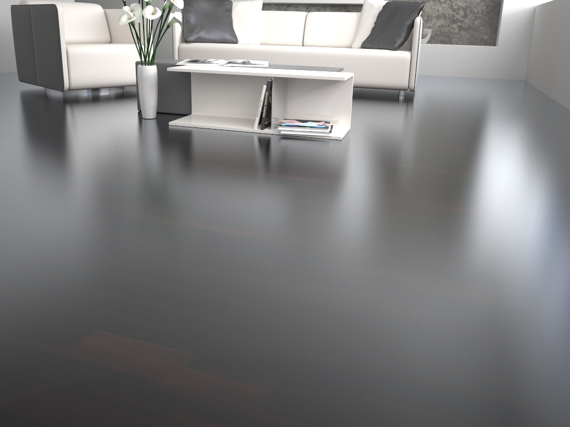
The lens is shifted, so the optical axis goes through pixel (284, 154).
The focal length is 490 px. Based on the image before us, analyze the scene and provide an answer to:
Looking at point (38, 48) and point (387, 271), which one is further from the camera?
point (38, 48)

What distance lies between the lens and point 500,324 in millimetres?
944

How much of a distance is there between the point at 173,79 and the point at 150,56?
43.8 inches

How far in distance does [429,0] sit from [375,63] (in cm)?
277

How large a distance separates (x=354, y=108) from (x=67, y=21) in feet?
8.11

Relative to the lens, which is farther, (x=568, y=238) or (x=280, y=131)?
(x=280, y=131)

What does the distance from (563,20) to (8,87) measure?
4.76 metres

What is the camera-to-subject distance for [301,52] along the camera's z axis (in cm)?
427

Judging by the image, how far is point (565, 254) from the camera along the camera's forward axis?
49.2 inches

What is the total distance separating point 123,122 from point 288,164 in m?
1.22

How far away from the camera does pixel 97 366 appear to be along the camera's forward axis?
31.4 inches

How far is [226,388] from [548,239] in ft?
3.32

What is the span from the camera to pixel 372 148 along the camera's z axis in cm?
232

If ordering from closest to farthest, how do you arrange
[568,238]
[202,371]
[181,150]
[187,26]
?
[202,371]
[568,238]
[181,150]
[187,26]

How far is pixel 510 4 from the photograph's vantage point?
5815 mm

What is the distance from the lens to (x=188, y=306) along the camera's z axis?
3.20ft

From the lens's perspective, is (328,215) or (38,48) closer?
(328,215)

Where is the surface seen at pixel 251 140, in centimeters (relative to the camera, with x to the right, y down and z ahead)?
(-16, -7, 240)

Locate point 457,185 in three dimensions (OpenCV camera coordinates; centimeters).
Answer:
(63, 11, 179)

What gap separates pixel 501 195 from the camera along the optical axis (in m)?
1.70

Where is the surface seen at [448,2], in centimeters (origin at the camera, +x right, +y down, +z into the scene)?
(210, -195, 627)

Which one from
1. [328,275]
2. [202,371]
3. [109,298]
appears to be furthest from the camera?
[328,275]

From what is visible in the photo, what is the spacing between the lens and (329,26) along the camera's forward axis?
4.75 m
